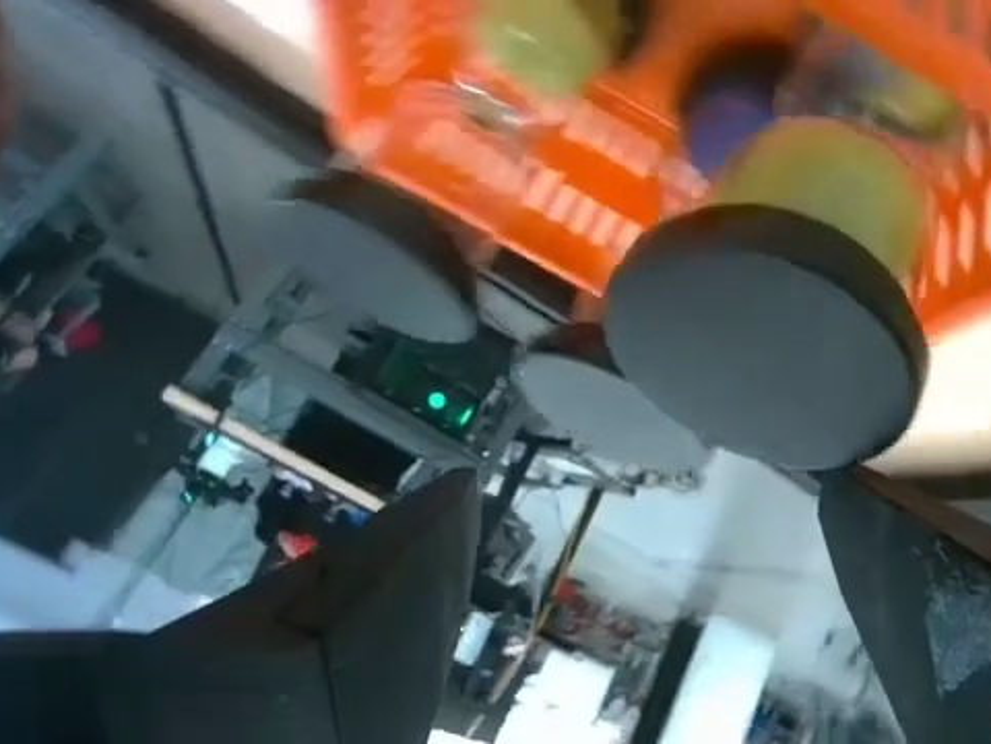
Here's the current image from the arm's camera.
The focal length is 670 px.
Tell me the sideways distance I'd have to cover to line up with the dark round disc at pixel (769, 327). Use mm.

right by 14 mm

